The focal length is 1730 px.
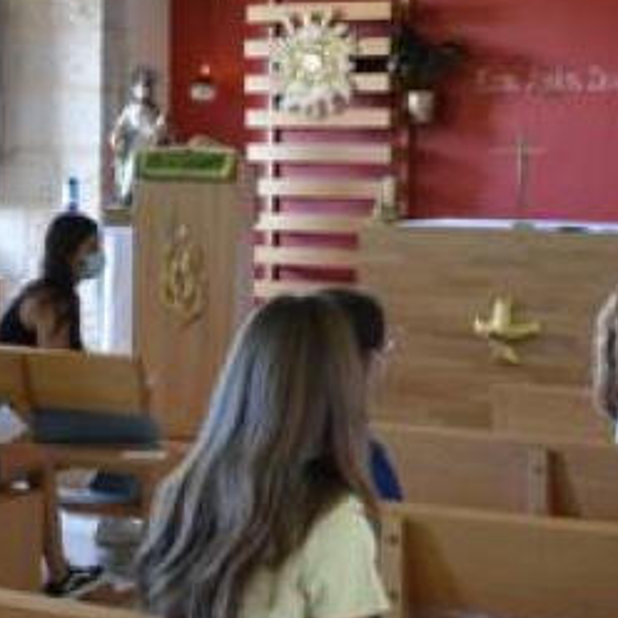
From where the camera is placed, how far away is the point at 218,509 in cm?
219

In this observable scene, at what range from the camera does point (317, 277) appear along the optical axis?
1030cm

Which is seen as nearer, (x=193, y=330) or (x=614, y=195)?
(x=193, y=330)

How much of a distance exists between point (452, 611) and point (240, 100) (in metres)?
7.64

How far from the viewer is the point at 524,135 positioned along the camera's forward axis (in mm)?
9601

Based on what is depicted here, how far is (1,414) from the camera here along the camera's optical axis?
16.9ft

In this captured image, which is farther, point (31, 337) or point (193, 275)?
point (193, 275)

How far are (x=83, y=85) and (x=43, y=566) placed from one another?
17.8 feet

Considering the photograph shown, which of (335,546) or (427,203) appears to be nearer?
(335,546)

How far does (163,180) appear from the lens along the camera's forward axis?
7.22 metres

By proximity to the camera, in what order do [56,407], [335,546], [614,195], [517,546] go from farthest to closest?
[614,195]
[56,407]
[517,546]
[335,546]

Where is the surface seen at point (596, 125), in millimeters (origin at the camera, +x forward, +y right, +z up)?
(9454, 1553, 994)

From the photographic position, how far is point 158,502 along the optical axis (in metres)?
2.32

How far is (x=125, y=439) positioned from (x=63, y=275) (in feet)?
2.21

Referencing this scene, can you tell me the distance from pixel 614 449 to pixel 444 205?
658 cm

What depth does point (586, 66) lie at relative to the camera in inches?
371

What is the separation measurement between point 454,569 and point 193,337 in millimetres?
4443

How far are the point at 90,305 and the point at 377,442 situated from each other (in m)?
6.62

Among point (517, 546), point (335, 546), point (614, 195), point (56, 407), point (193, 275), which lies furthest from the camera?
point (614, 195)

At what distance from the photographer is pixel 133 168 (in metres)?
7.37

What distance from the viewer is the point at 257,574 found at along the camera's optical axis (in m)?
2.14

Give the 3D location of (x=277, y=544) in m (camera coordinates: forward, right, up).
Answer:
(2.15, -0.04, -0.29)

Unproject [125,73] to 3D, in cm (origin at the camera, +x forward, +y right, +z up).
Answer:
(1010, -108, 139)
